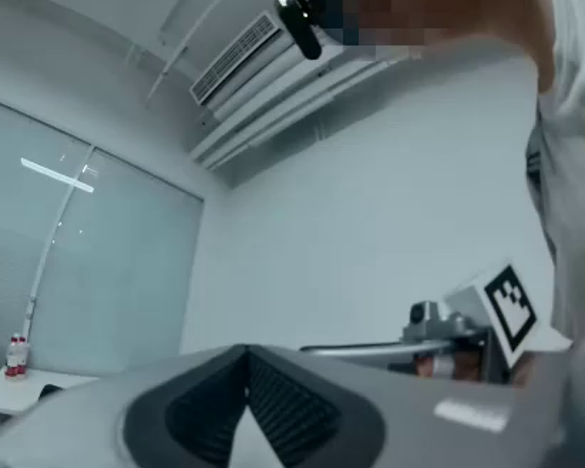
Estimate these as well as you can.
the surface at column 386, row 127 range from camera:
137 cm
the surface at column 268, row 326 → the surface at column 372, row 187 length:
105 cm
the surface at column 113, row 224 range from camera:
115 cm
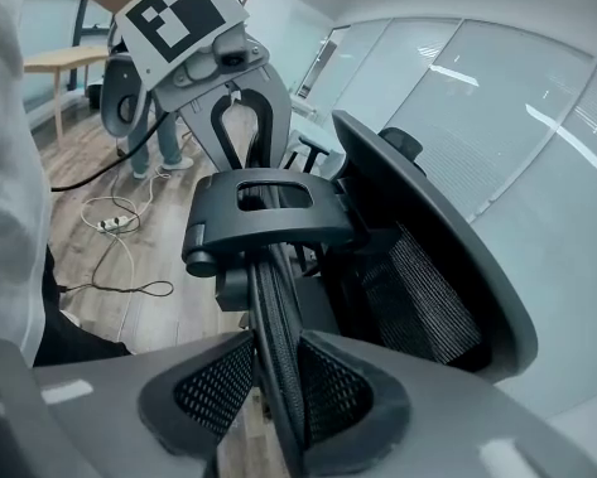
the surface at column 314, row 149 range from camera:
119 cm
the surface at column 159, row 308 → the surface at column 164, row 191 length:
86 cm
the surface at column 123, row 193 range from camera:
97 cm
